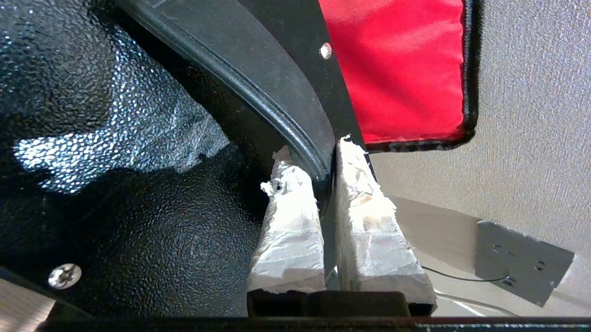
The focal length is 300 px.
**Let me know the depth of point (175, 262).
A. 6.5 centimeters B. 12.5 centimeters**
B

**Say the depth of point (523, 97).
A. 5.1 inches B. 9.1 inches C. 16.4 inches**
B

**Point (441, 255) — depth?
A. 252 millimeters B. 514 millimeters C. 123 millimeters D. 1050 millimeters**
B

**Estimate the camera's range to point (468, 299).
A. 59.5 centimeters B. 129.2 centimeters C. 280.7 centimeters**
A

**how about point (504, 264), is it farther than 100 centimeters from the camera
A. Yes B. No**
B

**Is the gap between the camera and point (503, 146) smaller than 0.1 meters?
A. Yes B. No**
B

